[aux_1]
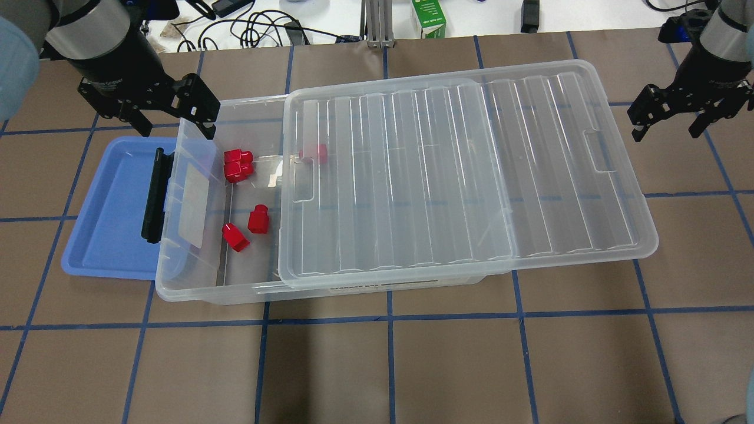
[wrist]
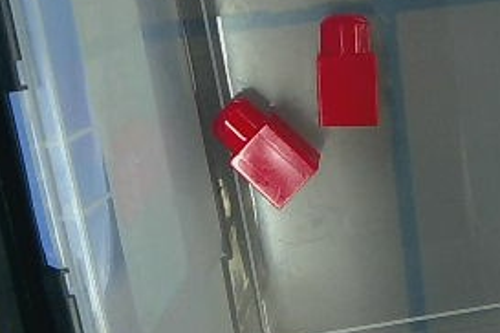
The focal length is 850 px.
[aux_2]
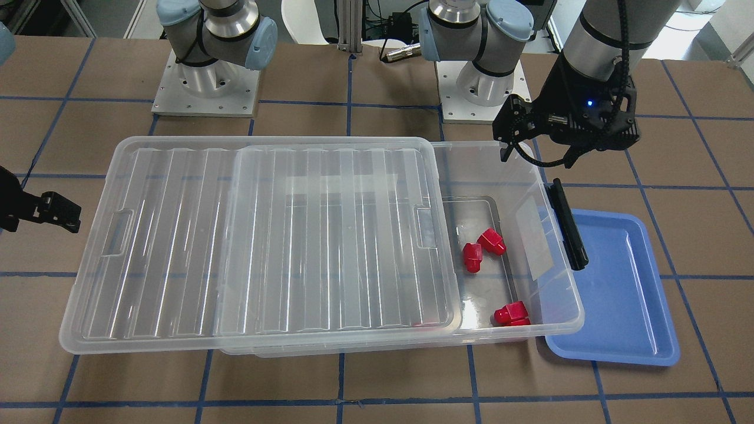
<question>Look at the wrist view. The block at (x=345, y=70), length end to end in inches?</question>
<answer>Approximately 2.3 inches</answer>
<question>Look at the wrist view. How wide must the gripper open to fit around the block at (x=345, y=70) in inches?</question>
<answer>Approximately 1.2 inches</answer>
